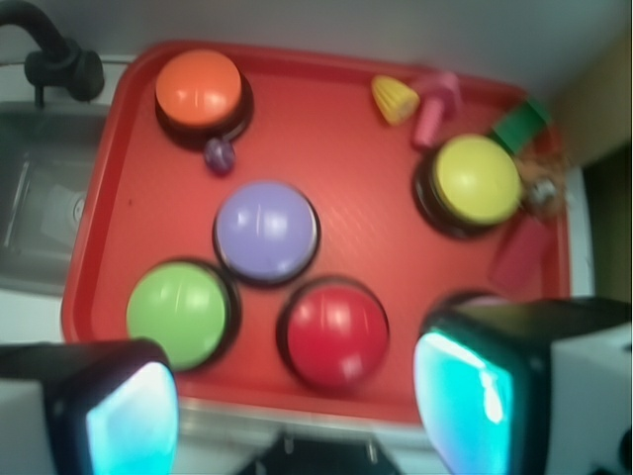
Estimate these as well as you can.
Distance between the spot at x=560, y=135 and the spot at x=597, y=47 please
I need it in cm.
8.1 cm
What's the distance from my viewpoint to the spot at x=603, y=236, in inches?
11.1 in
